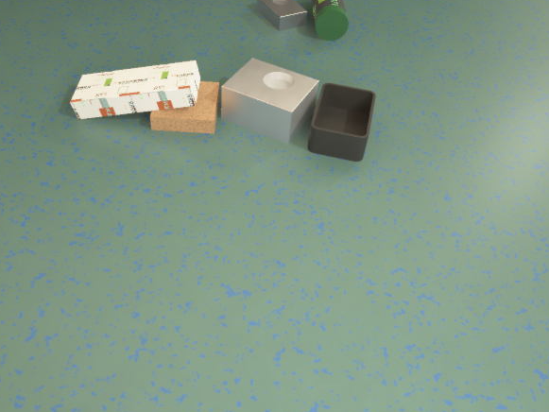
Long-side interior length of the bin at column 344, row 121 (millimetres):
84 mm
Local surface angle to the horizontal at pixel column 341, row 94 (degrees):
90°
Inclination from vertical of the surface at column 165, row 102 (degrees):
0°
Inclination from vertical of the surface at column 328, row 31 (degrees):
0°
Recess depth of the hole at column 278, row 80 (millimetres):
10 mm
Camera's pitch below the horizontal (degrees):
46°
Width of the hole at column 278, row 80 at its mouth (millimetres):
35 mm
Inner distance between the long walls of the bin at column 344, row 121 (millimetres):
56 mm
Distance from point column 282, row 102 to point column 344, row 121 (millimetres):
91 mm
